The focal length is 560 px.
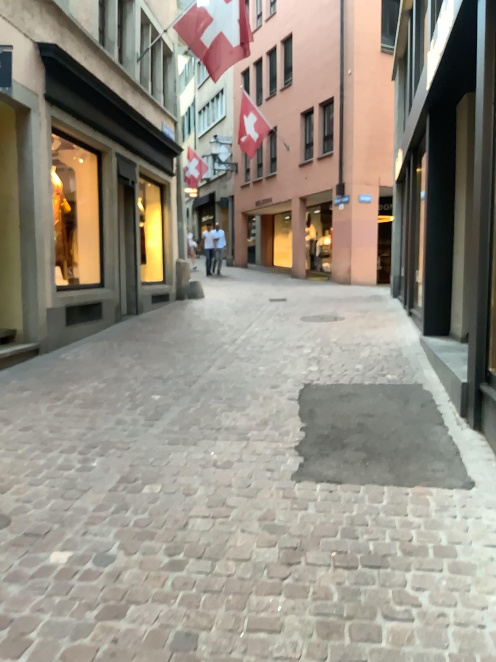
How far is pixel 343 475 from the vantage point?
9.83ft

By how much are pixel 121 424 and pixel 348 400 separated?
68.6 inches

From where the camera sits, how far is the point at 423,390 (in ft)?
14.8

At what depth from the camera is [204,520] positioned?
2578 millimetres

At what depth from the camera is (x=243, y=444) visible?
3.49 meters

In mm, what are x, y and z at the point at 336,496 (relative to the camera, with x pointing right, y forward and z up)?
(441, 2762, -857)

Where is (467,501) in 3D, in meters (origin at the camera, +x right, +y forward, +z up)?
(1.05, 2.66, -0.85)

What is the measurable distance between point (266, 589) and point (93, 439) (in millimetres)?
1929

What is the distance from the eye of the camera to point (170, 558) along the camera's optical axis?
227cm

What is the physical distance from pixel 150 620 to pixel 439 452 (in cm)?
200

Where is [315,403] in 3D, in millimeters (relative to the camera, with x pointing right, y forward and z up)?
(530, 4324, -619)

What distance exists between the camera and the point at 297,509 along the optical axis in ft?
8.68

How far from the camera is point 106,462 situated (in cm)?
326

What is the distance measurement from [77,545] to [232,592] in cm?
77

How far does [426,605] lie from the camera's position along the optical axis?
6.35 ft

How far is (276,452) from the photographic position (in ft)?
11.0

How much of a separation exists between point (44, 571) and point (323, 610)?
1.11 meters
